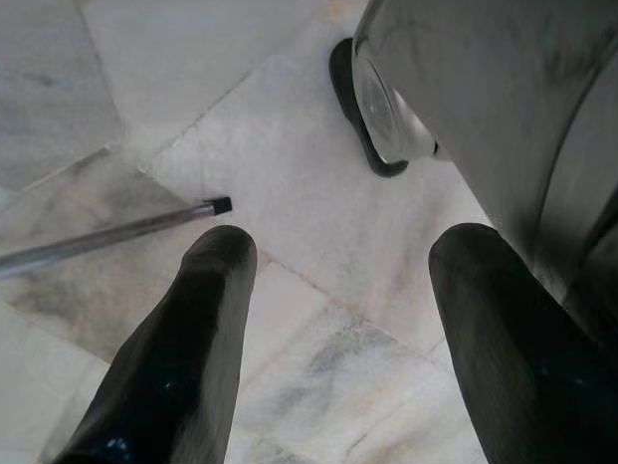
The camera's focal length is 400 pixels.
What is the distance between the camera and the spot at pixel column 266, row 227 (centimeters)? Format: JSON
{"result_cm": 56.8}

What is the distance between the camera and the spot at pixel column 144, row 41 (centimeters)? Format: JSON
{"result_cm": 50.6}

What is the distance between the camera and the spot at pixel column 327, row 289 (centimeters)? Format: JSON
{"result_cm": 58.9}

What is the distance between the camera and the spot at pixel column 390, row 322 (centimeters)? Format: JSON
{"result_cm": 60.3}

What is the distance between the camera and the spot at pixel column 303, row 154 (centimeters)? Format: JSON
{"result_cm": 54.3}

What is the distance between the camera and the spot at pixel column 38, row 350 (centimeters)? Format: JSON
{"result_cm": 61.4}

